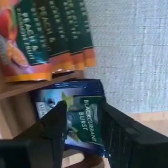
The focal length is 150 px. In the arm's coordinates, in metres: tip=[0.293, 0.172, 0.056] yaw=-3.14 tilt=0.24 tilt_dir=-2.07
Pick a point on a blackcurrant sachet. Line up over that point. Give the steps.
Blackcurrant sachet: pixel (77, 118)
Spot straight below the gripper: (83, 108)
Gap right in the picture ≈ -0.004 m
Gap up in the picture ≈ -0.009 m
Picture right, in the arm's axes = (cos(yaw), sin(yaw)) = (cos(-3.14), sin(-3.14)) = (-1.000, -0.002)
Picture up, in the arm's axes = (-sin(yaw), cos(yaw)) = (0.002, -1.000)
Move = gap right × picture right + gap up × picture up = -0.004 × (-1.000, -0.002) + (-0.009) × (0.002, -1.000) = (0.004, 0.009) m
Goal = tip + move = (0.293, 0.172) + (0.004, 0.009) = (0.297, 0.181) m
Distance to move = √(0.004² + 0.009²) = 0.010 m
Lined up already (within 0.02 m)? 0.010 < 0.02, so yes
